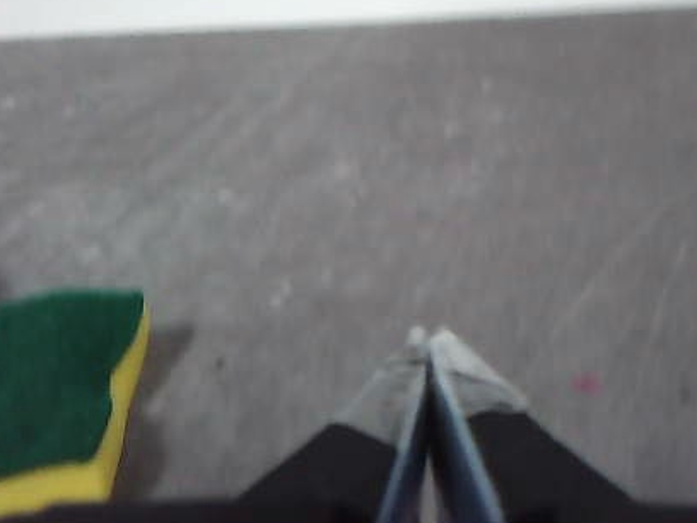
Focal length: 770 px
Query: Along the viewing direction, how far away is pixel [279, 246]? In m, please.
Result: ~0.431 m
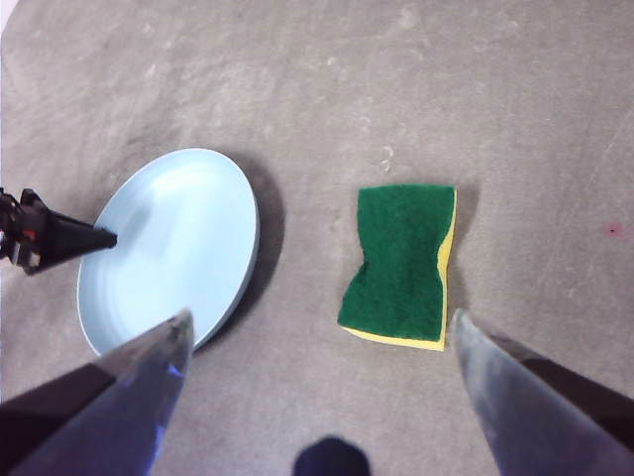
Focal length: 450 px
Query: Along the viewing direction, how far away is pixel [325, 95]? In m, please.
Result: ~0.402 m
